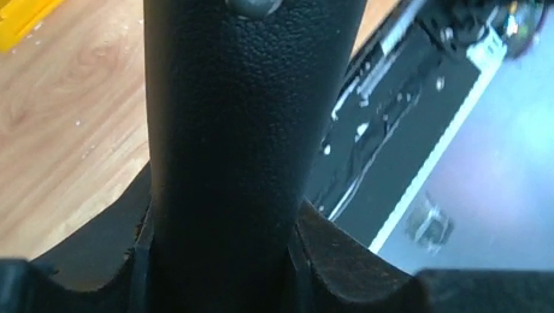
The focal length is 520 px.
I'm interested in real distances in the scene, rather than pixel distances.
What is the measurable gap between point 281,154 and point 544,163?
25.64 inches

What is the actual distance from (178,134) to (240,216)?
15mm

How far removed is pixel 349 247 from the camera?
0.09 metres

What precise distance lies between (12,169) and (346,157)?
292mm

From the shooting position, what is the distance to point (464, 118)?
573mm

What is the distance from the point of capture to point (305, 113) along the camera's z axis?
0.210 ft

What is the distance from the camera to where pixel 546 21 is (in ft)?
2.07

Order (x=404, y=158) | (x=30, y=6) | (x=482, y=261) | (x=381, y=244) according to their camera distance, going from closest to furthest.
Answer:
(x=381, y=244) → (x=30, y=6) → (x=404, y=158) → (x=482, y=261)

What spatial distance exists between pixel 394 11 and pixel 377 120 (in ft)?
0.37

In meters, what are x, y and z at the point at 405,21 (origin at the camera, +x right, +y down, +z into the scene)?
(0.129, -0.138, 0.531)

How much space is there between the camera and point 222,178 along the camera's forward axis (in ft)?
0.22

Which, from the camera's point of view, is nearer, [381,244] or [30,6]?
[381,244]

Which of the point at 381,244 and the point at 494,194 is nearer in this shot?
the point at 381,244

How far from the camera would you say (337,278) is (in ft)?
0.24

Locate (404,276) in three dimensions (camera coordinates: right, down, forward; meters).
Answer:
(0.018, 0.017, 0.077)

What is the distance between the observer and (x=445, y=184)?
56.3cm

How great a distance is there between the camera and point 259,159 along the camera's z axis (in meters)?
0.07

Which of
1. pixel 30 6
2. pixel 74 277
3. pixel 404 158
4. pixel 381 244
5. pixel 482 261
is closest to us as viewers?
pixel 74 277

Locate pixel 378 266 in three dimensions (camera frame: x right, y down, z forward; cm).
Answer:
(1.5, 1.6, 8.1)

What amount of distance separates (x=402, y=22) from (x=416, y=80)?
60 millimetres

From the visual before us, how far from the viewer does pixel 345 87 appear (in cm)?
50.1

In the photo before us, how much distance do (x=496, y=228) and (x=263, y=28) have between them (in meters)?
0.60

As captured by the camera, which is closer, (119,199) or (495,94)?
(119,199)
